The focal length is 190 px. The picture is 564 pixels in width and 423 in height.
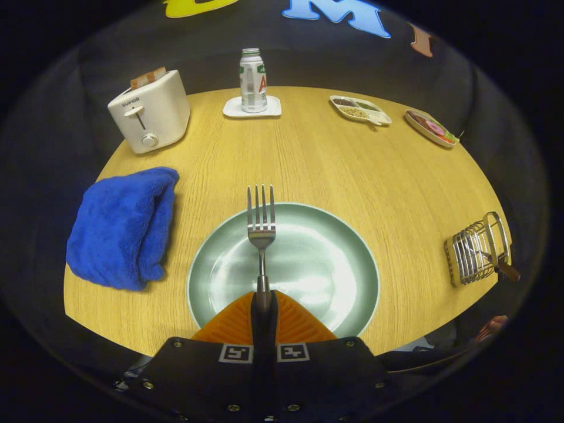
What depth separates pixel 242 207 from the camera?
237mm

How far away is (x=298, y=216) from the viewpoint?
21.4 centimetres

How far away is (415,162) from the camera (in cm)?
32.6

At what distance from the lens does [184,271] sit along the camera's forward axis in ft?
0.61

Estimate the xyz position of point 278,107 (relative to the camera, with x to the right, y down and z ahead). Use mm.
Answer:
(-2, -279, 388)

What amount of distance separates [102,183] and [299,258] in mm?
272

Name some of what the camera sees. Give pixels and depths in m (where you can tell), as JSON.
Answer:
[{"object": "dark-handled utensil", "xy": [502, 267]}, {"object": "pale green plate", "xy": [343, 264], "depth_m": 0.194}, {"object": "metal fork", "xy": [261, 226]}, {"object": "wire cutlery holder", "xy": [473, 254]}, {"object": "bottle", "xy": [254, 80], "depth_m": 0.294}, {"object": "folded blue towel", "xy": [123, 226], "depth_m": 0.142}]

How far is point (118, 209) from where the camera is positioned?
15.1 centimetres

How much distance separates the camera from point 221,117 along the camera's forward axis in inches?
14.33

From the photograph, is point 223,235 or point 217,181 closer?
point 223,235

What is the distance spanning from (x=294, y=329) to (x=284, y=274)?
4.12 inches

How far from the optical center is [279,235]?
21.0 centimetres

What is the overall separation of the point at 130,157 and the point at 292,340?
422mm

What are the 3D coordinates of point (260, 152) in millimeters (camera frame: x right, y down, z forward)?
(-33, -111, 299)

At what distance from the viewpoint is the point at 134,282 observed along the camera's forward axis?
13.6 cm

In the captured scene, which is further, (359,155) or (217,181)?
(359,155)

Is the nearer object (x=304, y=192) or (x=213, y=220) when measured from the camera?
(x=213, y=220)

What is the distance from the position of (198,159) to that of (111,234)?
0.20 meters
